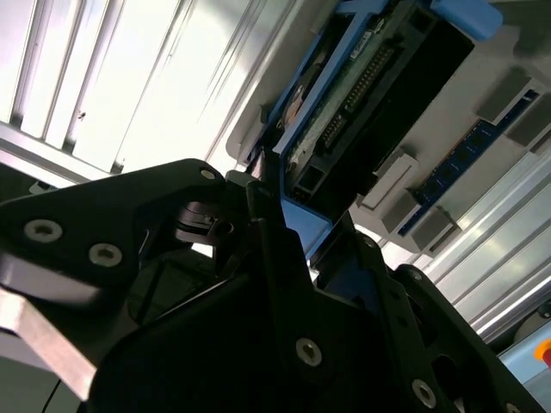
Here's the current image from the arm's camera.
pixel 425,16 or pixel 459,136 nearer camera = pixel 425,16
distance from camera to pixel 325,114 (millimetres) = 132
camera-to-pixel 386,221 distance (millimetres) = 291
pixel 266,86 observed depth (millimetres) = 249
